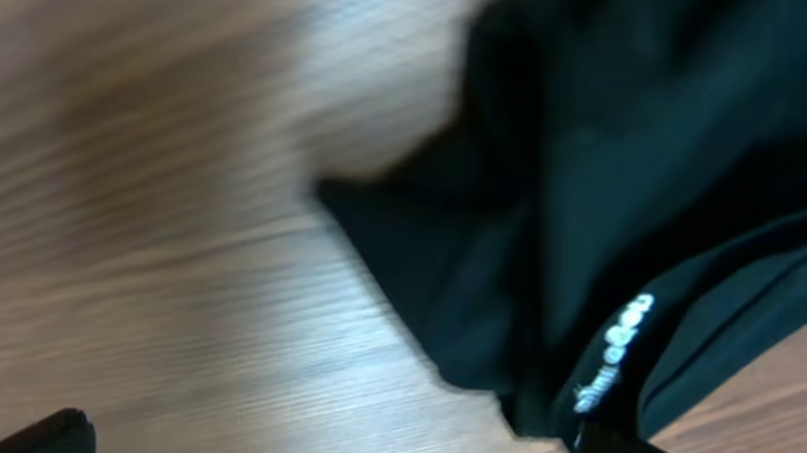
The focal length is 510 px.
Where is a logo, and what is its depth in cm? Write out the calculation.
Location: (620, 335)
Endpoints: (581, 413), (644, 294)
Apparent size = sqrt((644 - 581)^2 + (413 - 294)^2) = 135 px
True size: about 5.2 cm
Depth = focal length * true size / apparent size = 510 * 5.2 / 135 = 19.6 cm
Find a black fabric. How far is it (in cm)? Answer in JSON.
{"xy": [623, 180], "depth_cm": 17.0}
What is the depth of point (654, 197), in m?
0.174
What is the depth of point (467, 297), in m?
0.205
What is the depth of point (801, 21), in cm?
16.3
